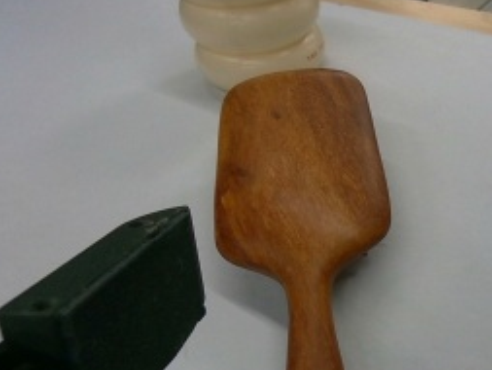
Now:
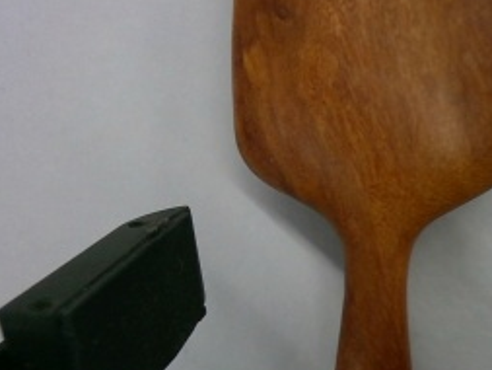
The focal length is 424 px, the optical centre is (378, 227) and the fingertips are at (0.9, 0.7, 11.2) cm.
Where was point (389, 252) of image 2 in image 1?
[314, 282]
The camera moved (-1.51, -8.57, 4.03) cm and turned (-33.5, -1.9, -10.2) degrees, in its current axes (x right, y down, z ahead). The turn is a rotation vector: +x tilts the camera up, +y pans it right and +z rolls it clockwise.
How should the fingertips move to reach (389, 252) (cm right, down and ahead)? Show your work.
Same point in image 1: (314, 282)
Lens distortion: small
Without the rotation = (314, 282) rotated by (33.5, 1.9, 10.2) degrees = (337, 8)
Parallax in y = 8 - 252 = -244 px
Pixels from centre = 8 - 227 = -219 px
Depth = (focal length × move down - pixels from centre × move ahead) / parallax = (424 × (-8.57) - (-219) × 4.03) / (-244) = (-3633.68 - (-882.57)) / (-244) = -2751.11 / (-244) = 11.3 cm
Right of the camera = (x - centre x) × depth / focal length = (389 - 378) × 11.3 / 424 = 0.3 cm
Down from the camera = (y - centre y) × depth / focal length = (252 - 227) × 11.3 / 424 = 0.7 cm
From the fingertips = (right, down, depth) - fingertips = (0.3, 0.7, 11.3) - (0.9, 0.7, 11.2) = (-0.6, 0.0, 0.1) cm
Would the fingertips close on that exact spot? yes
